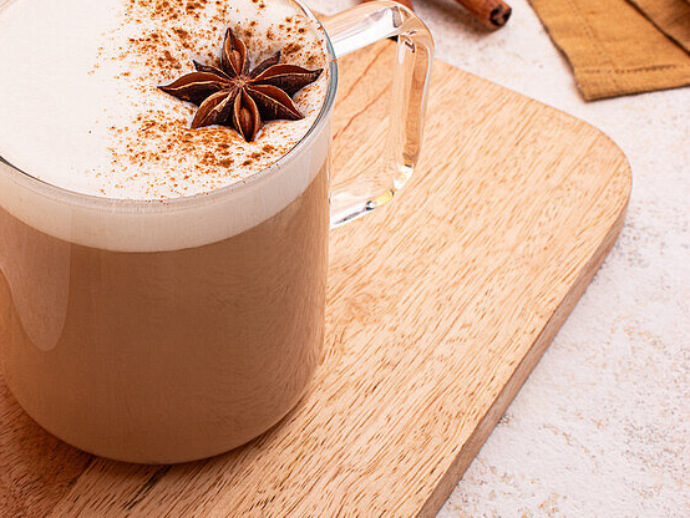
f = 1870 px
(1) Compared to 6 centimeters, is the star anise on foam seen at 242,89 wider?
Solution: No
